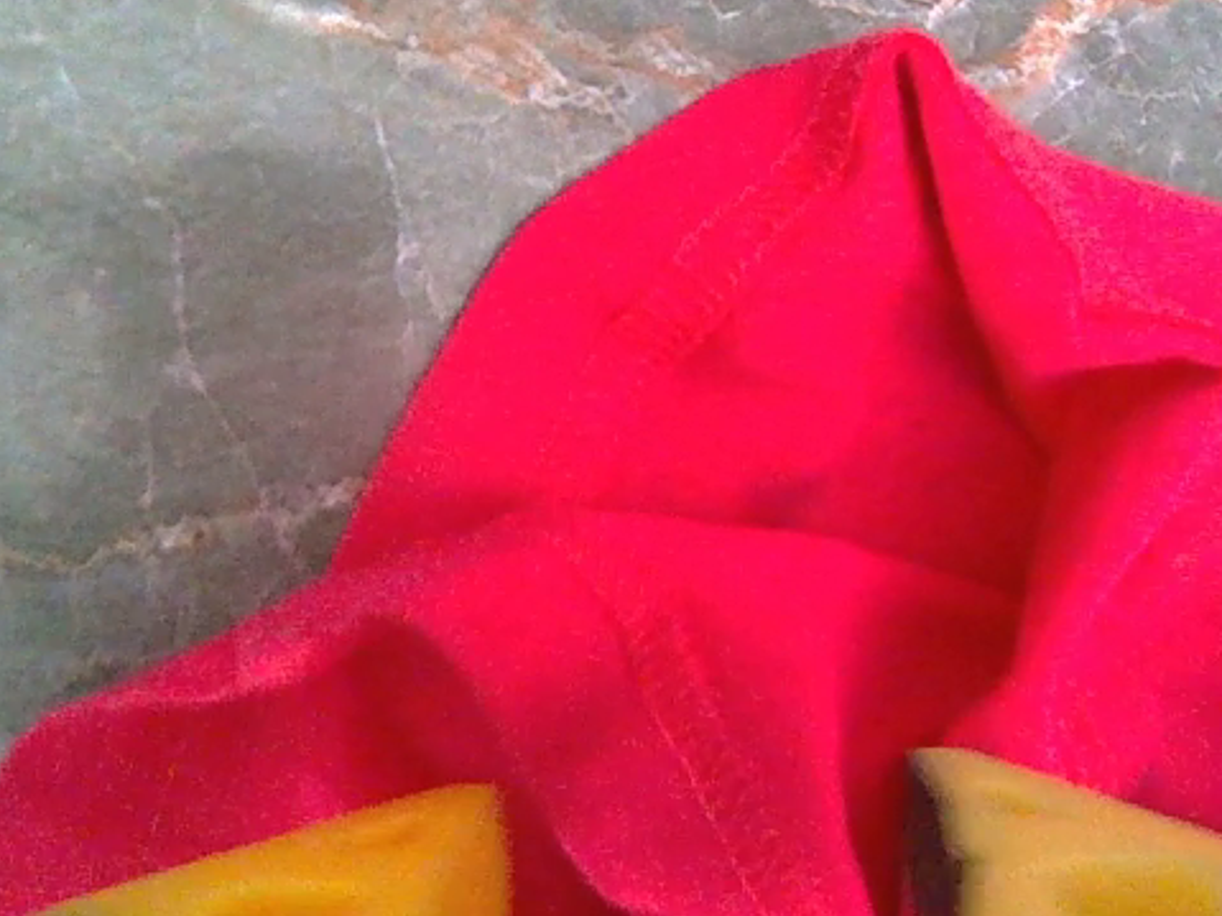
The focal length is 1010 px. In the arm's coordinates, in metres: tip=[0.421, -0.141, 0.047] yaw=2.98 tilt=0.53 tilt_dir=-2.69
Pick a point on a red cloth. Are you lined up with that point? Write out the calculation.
Red cloth: pixel (866, 429)
Where the gripper would land: (663, 765)
Gap right in the picture ≈ 0.033 m
Gap up in the picture ≈ 0.030 m
Picture right, in the arm's axes = (cos(yaw), sin(yaw)) = (cos(2.98), sin(2.98)) = (-0.987, 0.161)
Picture up, in the arm's axes = (-sin(yaw), cos(yaw)) = (-0.161, -0.987)
Move = gap right × picture right + gap up × picture up = 0.033 × (-0.987, 0.161) + 0.030 × (-0.161, -0.987) = (-0.037, -0.024) m
Goal = tip + move = (0.421, -0.141) + (-0.037, -0.024) = (0.384, -0.165) m
Length of the move = √((-0.037)² + (-0.024)²) = 0.044 m
Lined up (within 0.02 m)? 0.044 ≥ 0.02, so no
